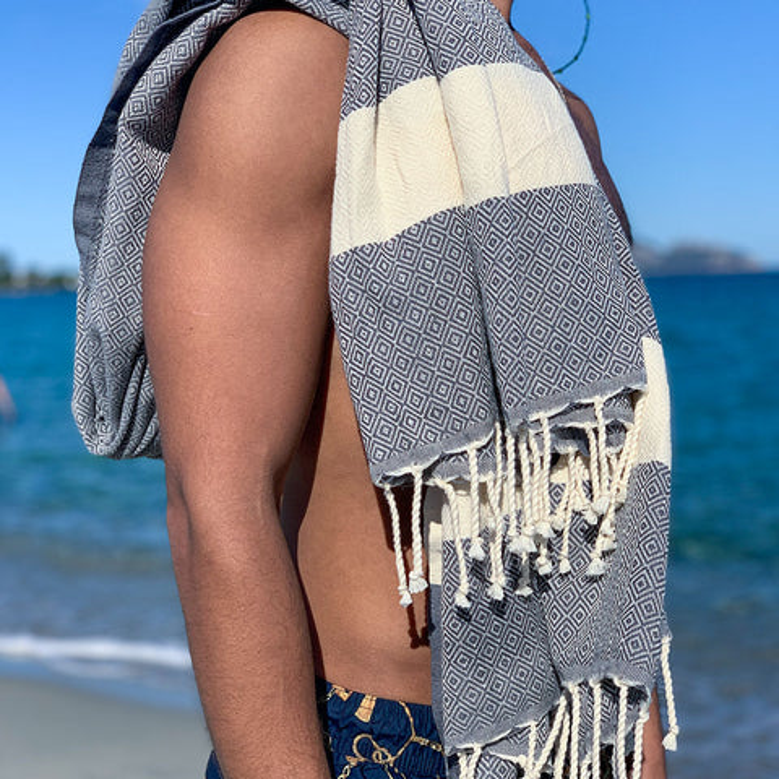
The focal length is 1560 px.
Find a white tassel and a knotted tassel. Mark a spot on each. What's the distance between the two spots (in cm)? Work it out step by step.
White tassel: pixel (497, 525), depth: about 124.3 cm
Knotted tassel: pixel (458, 544), depth: about 123.6 cm
Gap across the image: about 3.5 cm
Depth gap = 124.3 - 123.6 = 0.7 cm
Distance = sqrt(gap across the image^2 + depth gap^2) = sqrt(3.5^2 + 0.7^2) = 3.6 cm
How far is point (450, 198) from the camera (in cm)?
122.2
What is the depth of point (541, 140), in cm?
125.6
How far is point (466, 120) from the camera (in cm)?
121.7
